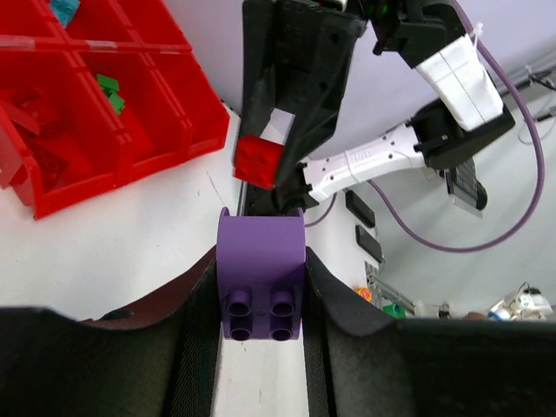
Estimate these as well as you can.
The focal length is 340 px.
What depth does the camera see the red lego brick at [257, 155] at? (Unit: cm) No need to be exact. About 26 centimetres.
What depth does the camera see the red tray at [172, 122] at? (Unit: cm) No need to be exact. About 53 centimetres.
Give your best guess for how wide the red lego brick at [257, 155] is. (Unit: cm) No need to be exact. About 3 centimetres.
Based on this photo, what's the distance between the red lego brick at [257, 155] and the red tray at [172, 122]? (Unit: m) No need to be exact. About 0.32 metres.
